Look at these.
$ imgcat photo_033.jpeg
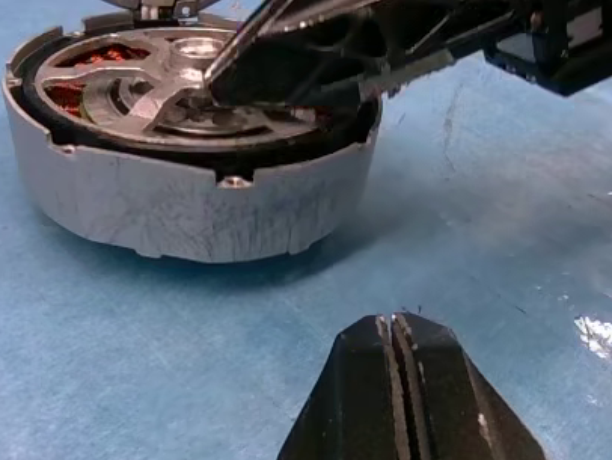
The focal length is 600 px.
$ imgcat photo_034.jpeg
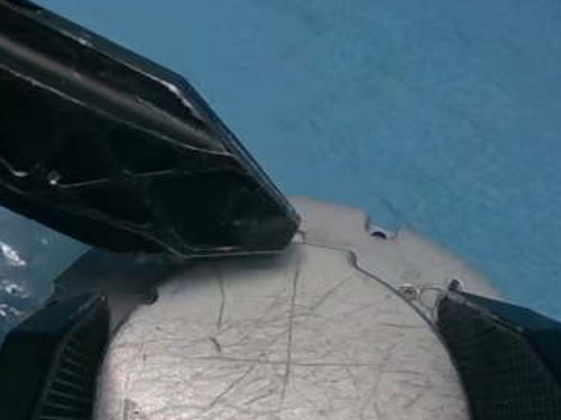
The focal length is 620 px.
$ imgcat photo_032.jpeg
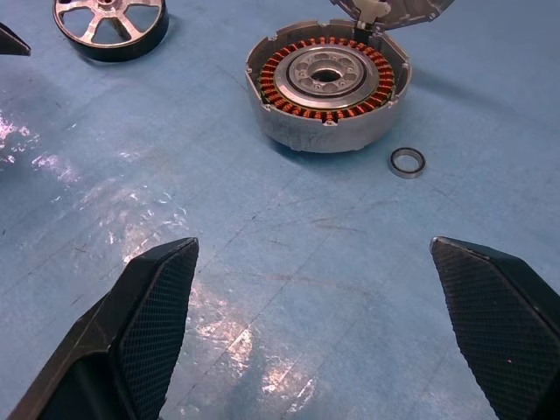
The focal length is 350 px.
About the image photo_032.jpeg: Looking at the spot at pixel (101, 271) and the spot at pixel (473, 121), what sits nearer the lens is the spot at pixel (101, 271).
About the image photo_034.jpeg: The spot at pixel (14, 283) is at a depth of 14.9 centimetres.
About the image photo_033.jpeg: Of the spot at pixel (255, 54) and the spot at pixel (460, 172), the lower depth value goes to the spot at pixel (255, 54).
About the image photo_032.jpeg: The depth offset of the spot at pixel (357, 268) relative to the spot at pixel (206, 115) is -6.1 centimetres.
